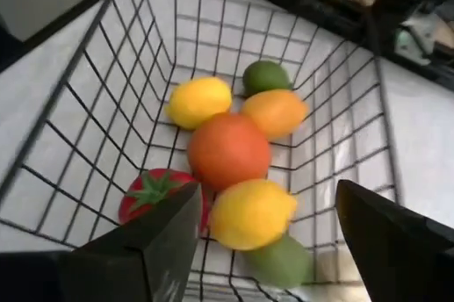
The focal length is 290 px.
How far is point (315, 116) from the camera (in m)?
0.35
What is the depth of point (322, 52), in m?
0.40
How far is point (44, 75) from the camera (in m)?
0.30
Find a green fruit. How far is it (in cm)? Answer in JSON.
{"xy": [279, 258], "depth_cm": 21.5}
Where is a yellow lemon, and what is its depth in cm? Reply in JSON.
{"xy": [253, 213], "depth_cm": 19.3}
